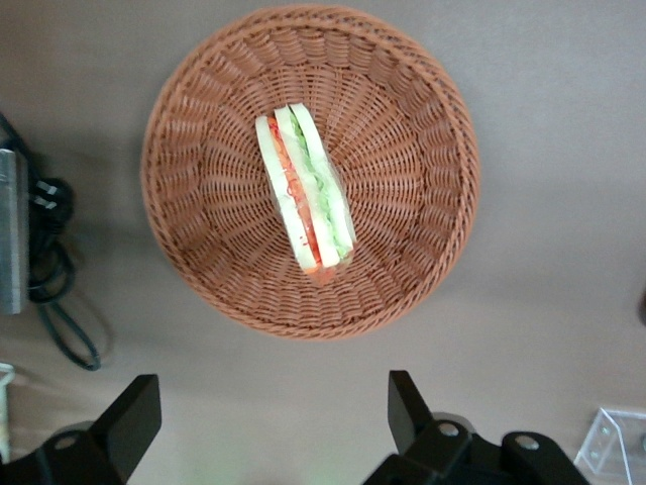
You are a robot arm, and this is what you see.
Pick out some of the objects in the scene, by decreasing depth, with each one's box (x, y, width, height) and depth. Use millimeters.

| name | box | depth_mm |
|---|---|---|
| brown wicker basket | [141, 5, 337, 335] | 359 |
| wrapped sandwich | [255, 104, 101, 181] | 294 |

